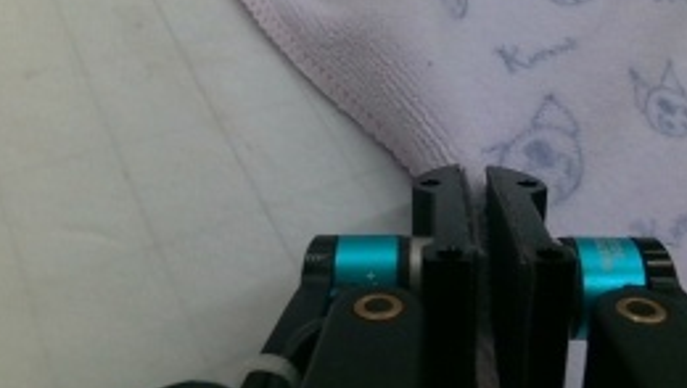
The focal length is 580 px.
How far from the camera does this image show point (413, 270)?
8.1 centimetres

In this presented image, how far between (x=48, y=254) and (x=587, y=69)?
0.450 feet

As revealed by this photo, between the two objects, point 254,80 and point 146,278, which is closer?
point 146,278

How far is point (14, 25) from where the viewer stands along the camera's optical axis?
129 millimetres

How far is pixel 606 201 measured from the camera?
0.396 feet

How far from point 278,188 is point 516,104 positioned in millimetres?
61

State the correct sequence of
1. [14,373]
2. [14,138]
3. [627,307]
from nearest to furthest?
[627,307]
[14,373]
[14,138]

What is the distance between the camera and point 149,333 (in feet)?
0.32

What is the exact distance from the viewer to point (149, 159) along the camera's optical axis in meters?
0.12

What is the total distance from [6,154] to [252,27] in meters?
0.06

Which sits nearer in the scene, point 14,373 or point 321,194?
point 14,373

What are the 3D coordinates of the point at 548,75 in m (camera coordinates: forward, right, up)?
(0.149, 0.055, 0.032)

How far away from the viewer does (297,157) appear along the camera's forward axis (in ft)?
0.40

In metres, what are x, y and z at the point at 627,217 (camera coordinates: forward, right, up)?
(0.119, 0.062, -0.005)

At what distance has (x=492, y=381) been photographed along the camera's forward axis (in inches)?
3.34

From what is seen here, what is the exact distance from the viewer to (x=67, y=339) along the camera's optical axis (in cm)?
9.4

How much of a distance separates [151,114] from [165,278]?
3.7cm
